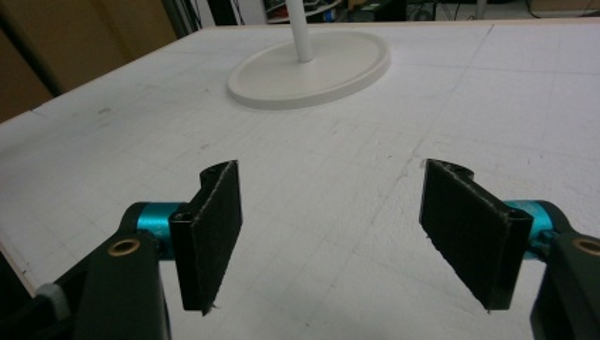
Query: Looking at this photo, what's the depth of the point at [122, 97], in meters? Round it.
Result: 0.47 meters
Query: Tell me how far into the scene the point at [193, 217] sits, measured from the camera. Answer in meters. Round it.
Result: 0.07 meters
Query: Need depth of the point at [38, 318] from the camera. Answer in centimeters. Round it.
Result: 6 centimeters
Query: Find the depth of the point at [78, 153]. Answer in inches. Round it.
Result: 14 inches
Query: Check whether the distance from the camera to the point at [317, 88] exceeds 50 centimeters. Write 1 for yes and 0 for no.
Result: 0
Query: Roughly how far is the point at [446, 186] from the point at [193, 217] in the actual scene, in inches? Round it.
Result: 3 inches
